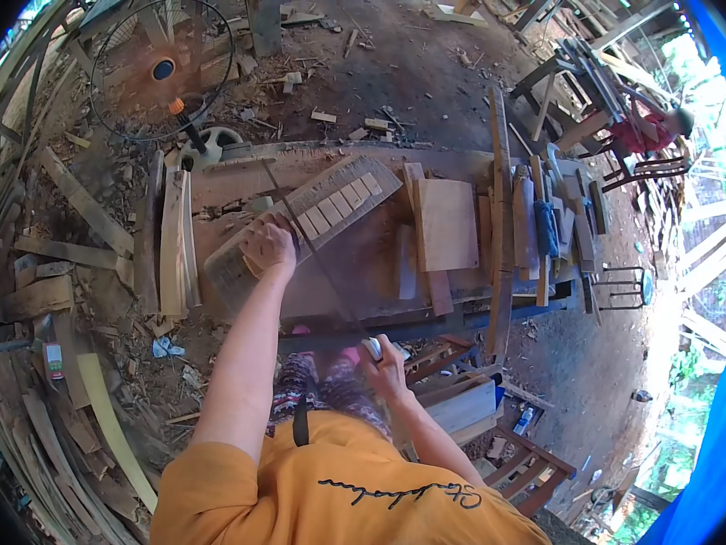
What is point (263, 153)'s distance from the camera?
2.005ft

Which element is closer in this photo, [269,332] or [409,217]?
[269,332]

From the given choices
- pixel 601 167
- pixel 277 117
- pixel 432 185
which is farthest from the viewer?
pixel 601 167

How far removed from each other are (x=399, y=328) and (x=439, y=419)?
15.14 inches

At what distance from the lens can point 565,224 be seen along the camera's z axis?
672 mm

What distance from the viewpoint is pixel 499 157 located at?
2.167 ft

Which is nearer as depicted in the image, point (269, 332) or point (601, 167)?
point (269, 332)

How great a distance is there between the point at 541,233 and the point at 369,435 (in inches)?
24.17

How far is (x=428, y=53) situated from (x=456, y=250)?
177.9 centimetres

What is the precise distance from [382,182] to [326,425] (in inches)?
18.88

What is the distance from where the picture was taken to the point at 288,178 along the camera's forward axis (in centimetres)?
60.8

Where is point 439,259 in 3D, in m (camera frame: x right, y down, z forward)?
(0.172, -0.029, 0.612)

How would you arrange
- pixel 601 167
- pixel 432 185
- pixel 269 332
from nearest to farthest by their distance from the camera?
1. pixel 269 332
2. pixel 432 185
3. pixel 601 167

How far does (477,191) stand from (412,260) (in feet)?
0.980

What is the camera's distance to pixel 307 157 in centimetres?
62.7

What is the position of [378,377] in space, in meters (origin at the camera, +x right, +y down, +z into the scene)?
(0.026, 0.182, 0.462)

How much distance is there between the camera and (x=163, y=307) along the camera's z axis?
50.4cm

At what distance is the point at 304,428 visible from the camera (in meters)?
0.345

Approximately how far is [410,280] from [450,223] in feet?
0.532

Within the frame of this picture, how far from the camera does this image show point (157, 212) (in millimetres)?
509

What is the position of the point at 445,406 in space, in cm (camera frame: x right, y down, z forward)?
(25.8, 41.8, 77.6)

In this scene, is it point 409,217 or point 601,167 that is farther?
point 601,167

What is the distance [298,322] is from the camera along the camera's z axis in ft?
4.019
